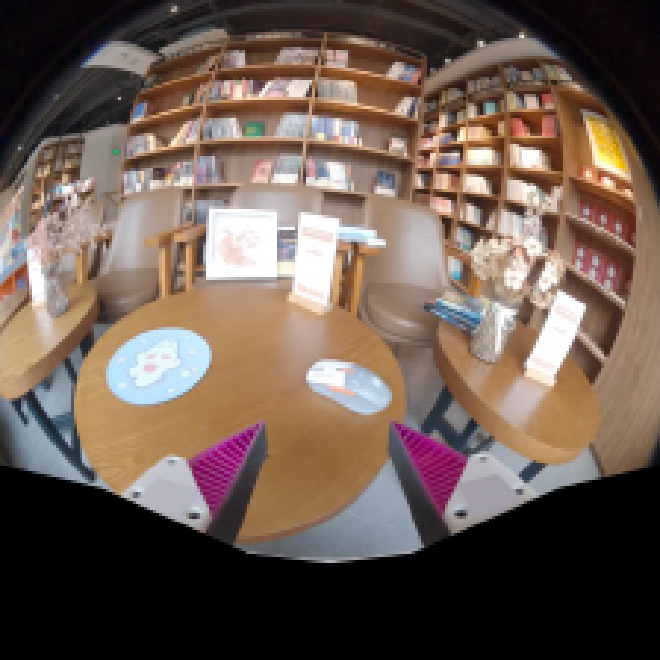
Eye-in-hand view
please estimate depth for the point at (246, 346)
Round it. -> 17 inches from the camera.
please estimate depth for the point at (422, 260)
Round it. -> 47 inches from the camera.
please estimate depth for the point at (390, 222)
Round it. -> 45 inches from the camera.
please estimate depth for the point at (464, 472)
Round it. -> 3 inches from the camera.
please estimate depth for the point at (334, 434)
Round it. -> 12 inches from the camera.
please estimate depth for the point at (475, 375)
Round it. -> 18 inches from the camera.
